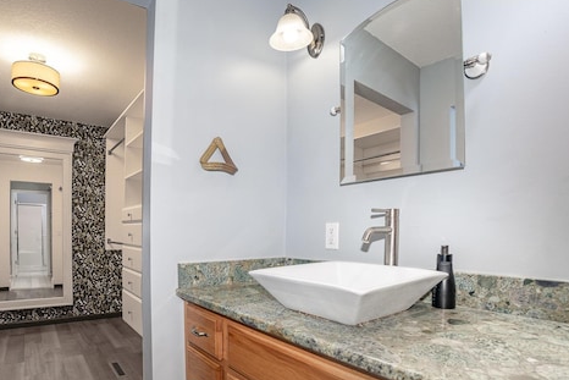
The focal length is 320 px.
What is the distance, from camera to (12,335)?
311 cm

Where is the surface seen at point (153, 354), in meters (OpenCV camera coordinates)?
(-0.55, 0.68, 1.24)

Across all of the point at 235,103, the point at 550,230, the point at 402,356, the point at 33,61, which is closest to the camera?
the point at 402,356

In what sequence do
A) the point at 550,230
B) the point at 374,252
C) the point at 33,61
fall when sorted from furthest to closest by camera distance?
the point at 33,61 → the point at 374,252 → the point at 550,230

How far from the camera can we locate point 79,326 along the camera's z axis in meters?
3.53

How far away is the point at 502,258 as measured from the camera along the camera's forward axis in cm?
104

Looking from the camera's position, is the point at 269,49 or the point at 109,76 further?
the point at 109,76

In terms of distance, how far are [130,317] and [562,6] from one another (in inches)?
146

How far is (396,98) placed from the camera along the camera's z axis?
4.48ft

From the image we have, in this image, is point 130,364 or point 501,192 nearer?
point 501,192

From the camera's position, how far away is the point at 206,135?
1.48m

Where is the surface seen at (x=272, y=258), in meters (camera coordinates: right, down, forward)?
(-0.07, 0.36, 1.68)

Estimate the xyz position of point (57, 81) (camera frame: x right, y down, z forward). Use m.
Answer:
(-1.94, -0.93, 2.56)

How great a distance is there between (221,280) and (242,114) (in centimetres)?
82

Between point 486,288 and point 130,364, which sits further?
point 130,364

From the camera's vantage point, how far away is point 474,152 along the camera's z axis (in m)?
1.12

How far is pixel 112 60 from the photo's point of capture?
8.56 ft

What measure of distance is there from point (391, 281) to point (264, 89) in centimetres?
113

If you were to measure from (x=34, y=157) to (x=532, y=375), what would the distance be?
15.8 ft

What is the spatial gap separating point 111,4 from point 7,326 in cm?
376

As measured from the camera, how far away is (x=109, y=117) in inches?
154

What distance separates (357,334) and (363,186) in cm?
75

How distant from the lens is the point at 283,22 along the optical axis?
1.37m
